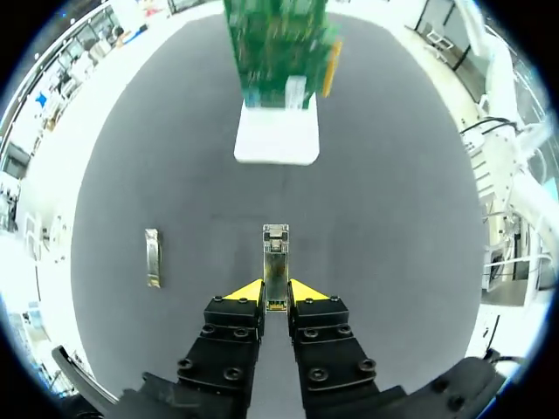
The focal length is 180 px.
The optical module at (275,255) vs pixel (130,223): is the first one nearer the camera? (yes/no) Yes
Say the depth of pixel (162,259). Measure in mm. 150 millimeters
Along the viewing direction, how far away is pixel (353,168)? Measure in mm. 173 millimeters
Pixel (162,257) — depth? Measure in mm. 151 millimeters
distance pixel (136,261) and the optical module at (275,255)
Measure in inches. 6.3 inches
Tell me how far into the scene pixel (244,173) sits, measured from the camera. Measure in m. 0.170 meters
